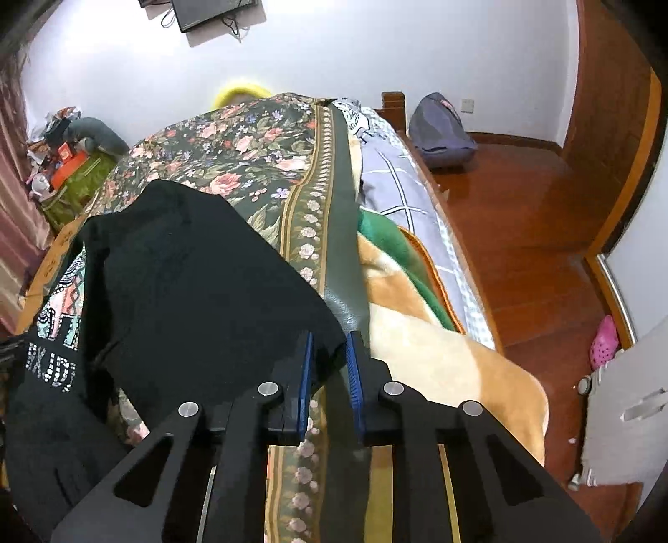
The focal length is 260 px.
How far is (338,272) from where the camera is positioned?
16.4cm

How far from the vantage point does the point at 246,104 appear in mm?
533

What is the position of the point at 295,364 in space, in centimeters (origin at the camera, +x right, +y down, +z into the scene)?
(-1.1, 3.2, 8.9)

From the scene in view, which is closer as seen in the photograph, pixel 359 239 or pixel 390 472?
pixel 390 472

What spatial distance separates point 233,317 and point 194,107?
1507mm

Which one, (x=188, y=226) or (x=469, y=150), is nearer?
(x=188, y=226)

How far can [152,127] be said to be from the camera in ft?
3.641

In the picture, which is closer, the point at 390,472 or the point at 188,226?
the point at 390,472

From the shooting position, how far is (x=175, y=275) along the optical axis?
0.188m

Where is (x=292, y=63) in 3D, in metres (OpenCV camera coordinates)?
(-0.163, -1.066, 0.957)

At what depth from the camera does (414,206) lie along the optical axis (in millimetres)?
308

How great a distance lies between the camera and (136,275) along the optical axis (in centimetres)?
19.1

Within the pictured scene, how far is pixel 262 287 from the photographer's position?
161mm

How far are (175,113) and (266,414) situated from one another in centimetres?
165.0

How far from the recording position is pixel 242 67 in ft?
3.086

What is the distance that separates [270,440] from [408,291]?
0.158 meters

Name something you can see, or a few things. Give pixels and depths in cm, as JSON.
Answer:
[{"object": "backpack", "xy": [441, 125], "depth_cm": 97.1}]

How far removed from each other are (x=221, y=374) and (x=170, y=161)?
614 millimetres
